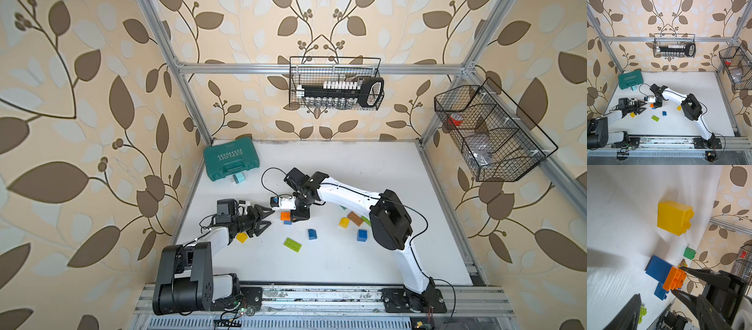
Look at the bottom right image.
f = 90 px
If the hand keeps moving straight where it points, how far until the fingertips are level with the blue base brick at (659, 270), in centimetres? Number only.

6

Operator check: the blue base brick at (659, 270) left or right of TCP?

left

